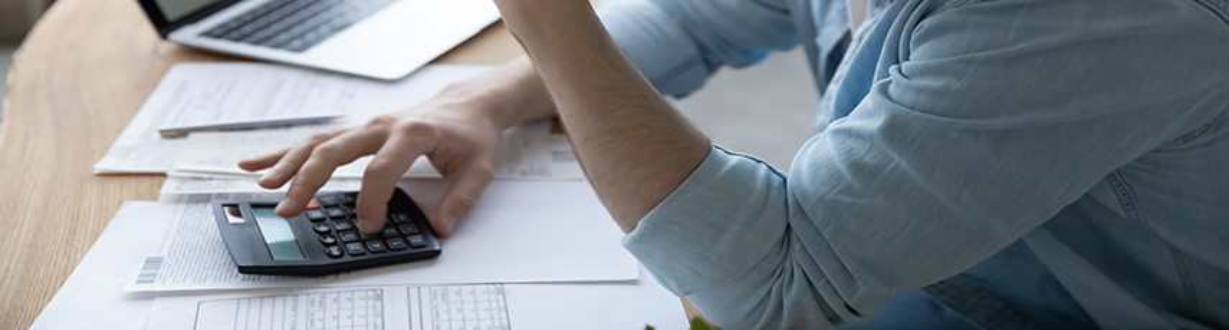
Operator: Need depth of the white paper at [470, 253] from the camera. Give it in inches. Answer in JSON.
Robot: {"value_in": 24}
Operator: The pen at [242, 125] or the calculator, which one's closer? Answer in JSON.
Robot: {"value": "calculator"}
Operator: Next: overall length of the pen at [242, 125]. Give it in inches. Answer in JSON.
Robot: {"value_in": 5}
